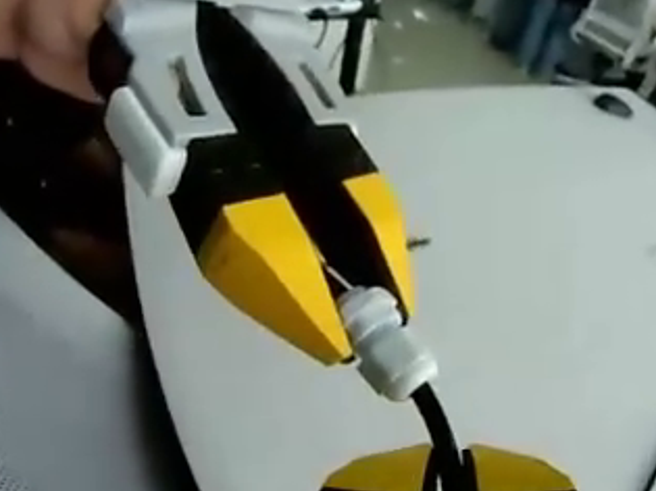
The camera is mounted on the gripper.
1. Quick sanity check: the point at 284,256 more than 0.2 m out from the camera?
A. No
B. Yes
A. No
2. Is the gland @ 384,340 nearer than 0.18 m to the camera or not?
A. No
B. Yes
B. Yes
3. How far off is the point at 569,57 from whoever took this picture?
A. 4.52 m
B. 1.52 m
C. 2.62 m
D. 0.88 m
C. 2.62 m
4. how far away is the point at 107,477 from the camera in this shot
A. 0.12 m
B. 0.25 m
B. 0.25 m
5. please estimate depth for the point at 532,26
A. 2.70 m
B. 4.46 m
A. 2.70 m
6. How far does the point at 396,63 lie from the point of view of this shot?
A. 2.69 m
B. 5.81 m
C. 1.25 m
A. 2.69 m
7. Tell me the distance from the viewpoint to the point at 57,267.
A. 0.31 m
B. 0.64 m
A. 0.31 m
8. The point at 598,446 — depth?
A. 0.21 m
B. 0.29 m
B. 0.29 m
